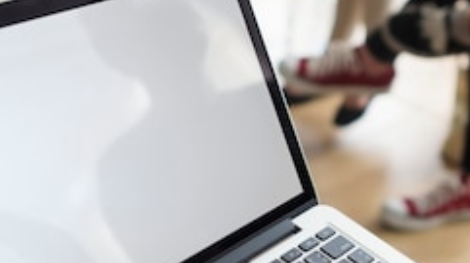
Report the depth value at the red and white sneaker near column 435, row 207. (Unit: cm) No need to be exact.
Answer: Around 157 centimetres.
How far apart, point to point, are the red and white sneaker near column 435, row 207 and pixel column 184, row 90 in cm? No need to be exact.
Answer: Around 92 centimetres.
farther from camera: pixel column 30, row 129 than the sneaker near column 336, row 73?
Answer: No.
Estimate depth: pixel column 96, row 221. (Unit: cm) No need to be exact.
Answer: Around 67 centimetres.
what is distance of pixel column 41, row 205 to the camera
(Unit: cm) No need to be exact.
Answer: Around 64 centimetres.
